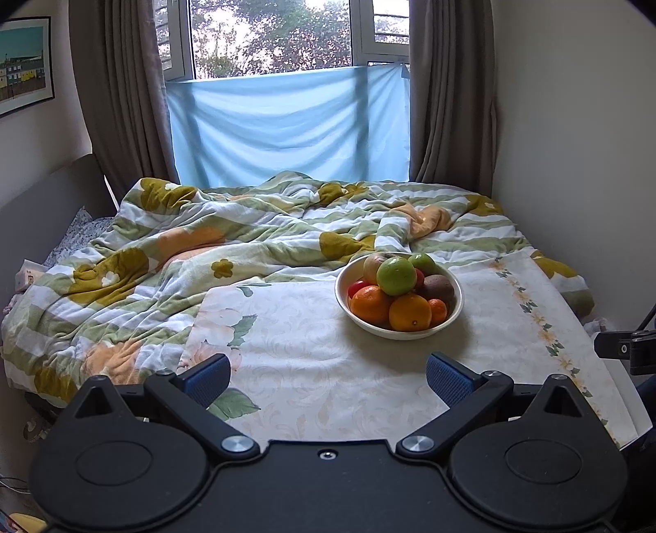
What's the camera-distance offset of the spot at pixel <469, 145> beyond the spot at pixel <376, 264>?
Approx. 893 mm.

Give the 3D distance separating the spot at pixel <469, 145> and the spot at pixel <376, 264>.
Approx. 1309 mm.

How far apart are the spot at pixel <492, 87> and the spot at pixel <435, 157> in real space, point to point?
Approx. 495 mm.

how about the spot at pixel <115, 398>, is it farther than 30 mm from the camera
Yes.

